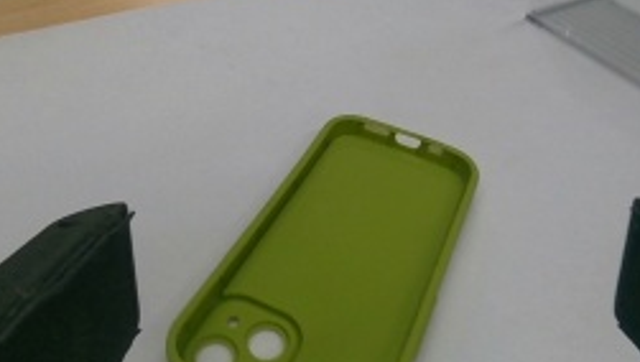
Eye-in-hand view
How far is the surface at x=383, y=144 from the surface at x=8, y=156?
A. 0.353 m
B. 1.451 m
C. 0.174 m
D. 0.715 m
C

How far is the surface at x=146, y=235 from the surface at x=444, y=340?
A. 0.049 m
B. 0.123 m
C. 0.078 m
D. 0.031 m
B

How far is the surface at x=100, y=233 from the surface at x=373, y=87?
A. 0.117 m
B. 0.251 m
B

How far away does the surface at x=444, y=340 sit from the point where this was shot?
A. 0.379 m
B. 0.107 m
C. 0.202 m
C

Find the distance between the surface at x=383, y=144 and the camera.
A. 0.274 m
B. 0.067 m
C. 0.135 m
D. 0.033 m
A

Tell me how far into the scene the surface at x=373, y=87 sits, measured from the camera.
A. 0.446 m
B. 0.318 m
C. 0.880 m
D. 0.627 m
B

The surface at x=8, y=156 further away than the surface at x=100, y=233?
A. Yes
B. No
A

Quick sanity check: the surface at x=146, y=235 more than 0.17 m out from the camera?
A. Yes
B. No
A

